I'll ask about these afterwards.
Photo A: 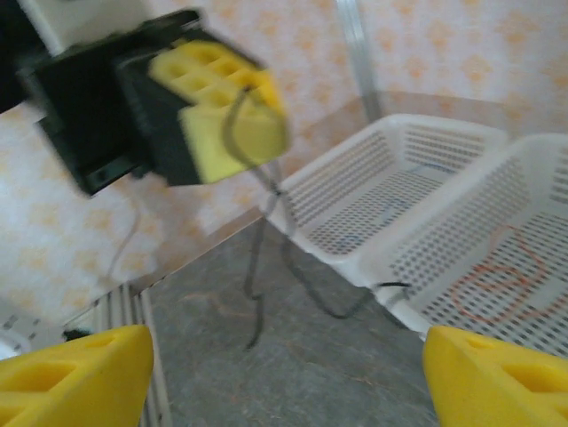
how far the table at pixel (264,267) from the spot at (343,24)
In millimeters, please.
approximately 566 millimeters
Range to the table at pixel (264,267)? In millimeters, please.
approximately 644 millimeters
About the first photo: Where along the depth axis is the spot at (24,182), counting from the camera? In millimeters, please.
approximately 625 millimeters
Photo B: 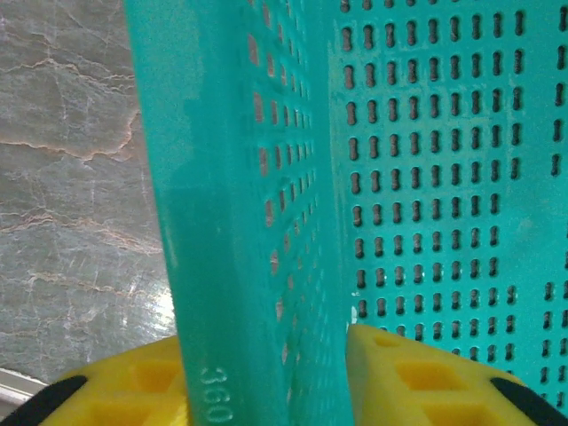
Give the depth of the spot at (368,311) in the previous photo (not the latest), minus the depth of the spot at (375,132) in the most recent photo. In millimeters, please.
340 millimeters
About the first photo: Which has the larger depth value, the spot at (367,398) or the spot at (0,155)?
the spot at (0,155)
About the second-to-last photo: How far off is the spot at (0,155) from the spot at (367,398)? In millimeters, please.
approximately 695 millimeters
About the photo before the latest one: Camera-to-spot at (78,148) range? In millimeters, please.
approximately 151 millimeters
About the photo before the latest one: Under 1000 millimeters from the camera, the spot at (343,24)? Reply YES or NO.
YES
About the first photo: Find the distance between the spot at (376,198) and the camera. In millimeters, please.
approximately 669 millimeters
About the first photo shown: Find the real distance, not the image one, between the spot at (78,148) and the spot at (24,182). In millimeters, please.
approximately 612 millimeters
